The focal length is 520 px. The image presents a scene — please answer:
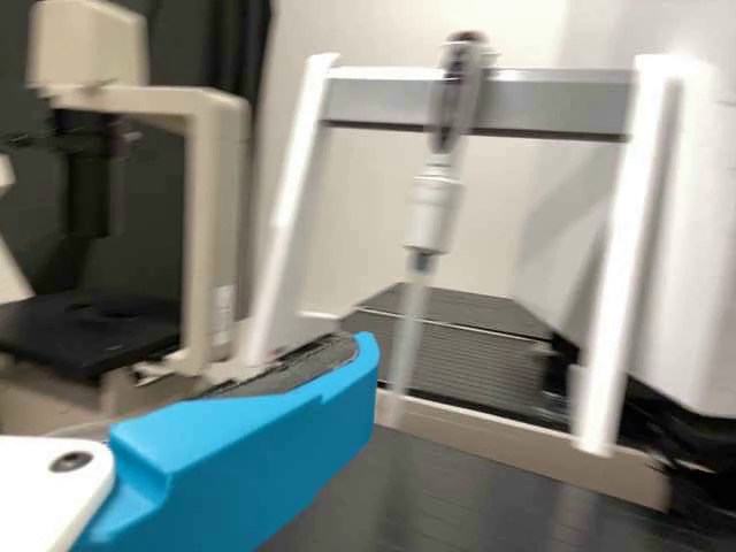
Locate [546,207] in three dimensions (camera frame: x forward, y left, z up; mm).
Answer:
(585, -202, 76)

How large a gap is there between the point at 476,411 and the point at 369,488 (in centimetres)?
18.1

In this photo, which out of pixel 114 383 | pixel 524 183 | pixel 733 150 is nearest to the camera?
pixel 733 150

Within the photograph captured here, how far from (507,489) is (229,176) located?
12.58 inches

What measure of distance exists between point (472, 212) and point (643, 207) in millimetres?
929

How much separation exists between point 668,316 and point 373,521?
9.26 inches

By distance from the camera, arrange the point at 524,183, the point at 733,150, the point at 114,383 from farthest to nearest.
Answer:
1. the point at 524,183
2. the point at 114,383
3. the point at 733,150

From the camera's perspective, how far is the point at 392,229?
1.384 m

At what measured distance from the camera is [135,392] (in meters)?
0.474

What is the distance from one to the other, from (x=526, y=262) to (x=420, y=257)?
0.917 feet

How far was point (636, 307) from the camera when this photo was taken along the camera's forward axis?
14.95 inches

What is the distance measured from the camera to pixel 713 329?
0.316 metres

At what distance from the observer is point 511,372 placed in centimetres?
56.7

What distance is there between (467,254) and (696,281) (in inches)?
38.43

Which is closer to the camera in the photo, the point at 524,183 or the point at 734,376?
the point at 734,376

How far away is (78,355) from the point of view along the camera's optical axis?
44.1 centimetres

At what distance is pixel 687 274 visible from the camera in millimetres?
335

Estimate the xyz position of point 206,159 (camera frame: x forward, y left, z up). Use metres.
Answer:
(0.420, 0.130, 0.094)

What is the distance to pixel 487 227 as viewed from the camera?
1279 millimetres

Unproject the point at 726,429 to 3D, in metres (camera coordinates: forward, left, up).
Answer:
(0.333, -0.230, -0.099)

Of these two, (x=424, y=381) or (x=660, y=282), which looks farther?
(x=424, y=381)

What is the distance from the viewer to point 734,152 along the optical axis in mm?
304
